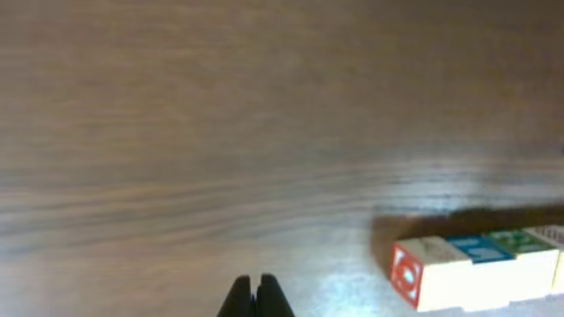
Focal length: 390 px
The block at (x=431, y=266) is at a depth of 8.2 inches.
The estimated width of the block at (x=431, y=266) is 1.6 inches.
